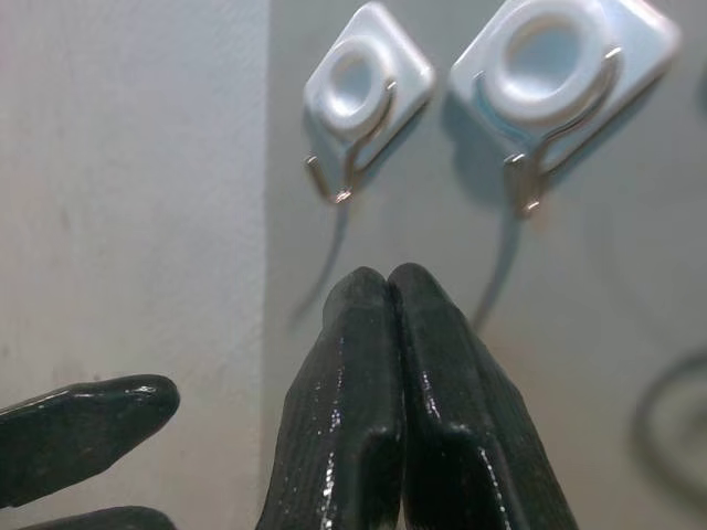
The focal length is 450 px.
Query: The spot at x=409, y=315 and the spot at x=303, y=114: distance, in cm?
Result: approximately 12.2 centimetres
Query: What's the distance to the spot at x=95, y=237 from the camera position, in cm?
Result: approximately 31.8 centimetres
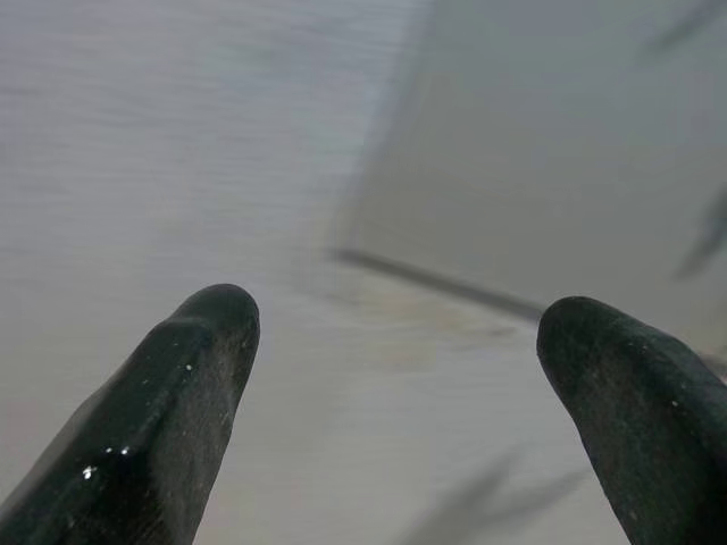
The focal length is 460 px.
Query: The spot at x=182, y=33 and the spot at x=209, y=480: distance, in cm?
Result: approximately 13.1 centimetres
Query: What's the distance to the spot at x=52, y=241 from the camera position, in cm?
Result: approximately 16.5 centimetres
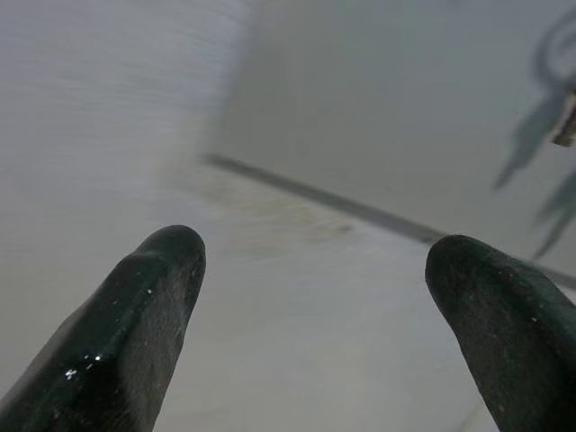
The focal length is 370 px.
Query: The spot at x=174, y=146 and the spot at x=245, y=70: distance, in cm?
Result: approximately 5.4 centimetres
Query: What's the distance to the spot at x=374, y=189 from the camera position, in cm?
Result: approximately 21.1 centimetres
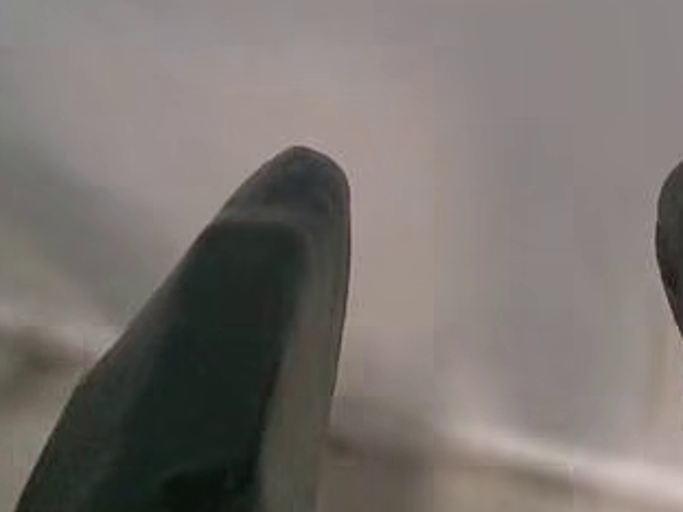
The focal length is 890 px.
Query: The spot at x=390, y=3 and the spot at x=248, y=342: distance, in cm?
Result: approximately 19.5 centimetres
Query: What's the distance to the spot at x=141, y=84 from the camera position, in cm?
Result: approximately 32.7 centimetres
